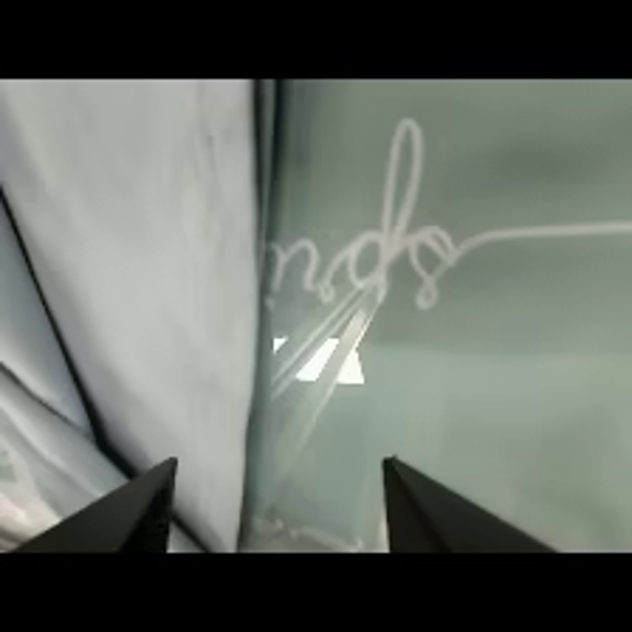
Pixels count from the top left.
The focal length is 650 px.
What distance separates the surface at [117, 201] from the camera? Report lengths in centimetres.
Roughly 20.1 cm.
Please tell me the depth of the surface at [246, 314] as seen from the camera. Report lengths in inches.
Close to 7.8 in.
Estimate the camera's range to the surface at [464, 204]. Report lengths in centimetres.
Approximately 14.4 cm.
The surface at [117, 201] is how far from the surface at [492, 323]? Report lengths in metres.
I'd say 0.118 m.
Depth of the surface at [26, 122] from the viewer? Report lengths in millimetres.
202 mm from the camera.
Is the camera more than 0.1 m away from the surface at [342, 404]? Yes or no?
Yes.
